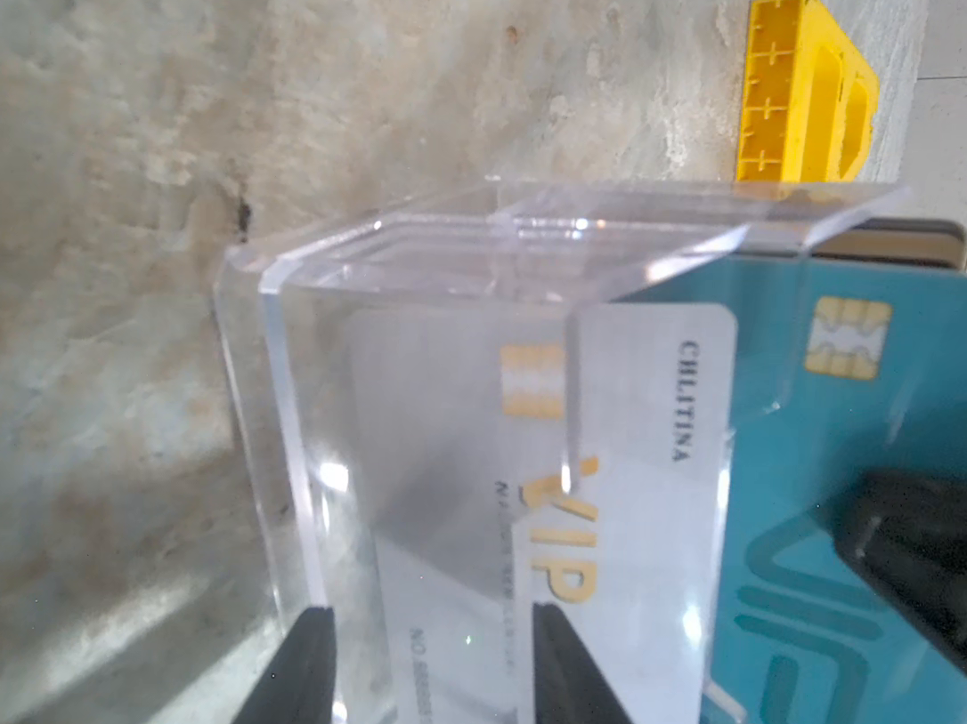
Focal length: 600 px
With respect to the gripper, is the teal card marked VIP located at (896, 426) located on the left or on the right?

right

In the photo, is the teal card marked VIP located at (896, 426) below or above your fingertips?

above

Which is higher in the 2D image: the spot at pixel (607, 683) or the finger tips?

the finger tips

